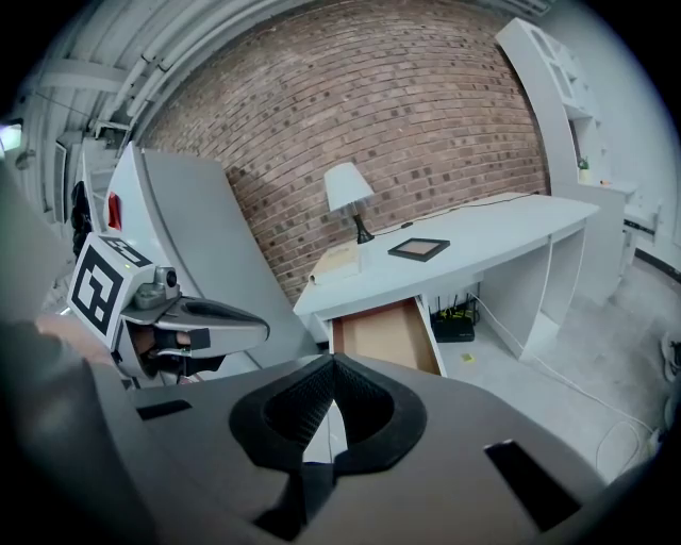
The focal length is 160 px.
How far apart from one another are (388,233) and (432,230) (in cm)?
21.6

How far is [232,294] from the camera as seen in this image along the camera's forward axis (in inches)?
24.13

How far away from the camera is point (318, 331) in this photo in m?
1.168

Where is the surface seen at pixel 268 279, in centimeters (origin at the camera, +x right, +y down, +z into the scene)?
(-40.6, 2.7, 91.2)

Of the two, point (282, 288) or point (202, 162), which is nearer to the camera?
point (202, 162)

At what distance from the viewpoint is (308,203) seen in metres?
0.848

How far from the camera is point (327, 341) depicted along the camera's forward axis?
1.215 meters

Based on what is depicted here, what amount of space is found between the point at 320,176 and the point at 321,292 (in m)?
0.662

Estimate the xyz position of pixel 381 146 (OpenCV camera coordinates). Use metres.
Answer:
(0.228, -0.663, 0.687)

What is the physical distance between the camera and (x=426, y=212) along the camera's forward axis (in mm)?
804

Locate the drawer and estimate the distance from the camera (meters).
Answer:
(388,332), 0.526 meters

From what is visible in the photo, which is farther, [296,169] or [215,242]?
[296,169]

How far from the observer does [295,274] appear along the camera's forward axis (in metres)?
1.038

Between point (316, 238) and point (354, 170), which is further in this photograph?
point (316, 238)

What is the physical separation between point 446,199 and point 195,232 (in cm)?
122.3

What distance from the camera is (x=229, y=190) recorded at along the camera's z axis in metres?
0.748

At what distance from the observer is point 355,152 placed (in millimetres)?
714

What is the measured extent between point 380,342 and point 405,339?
0.087 meters
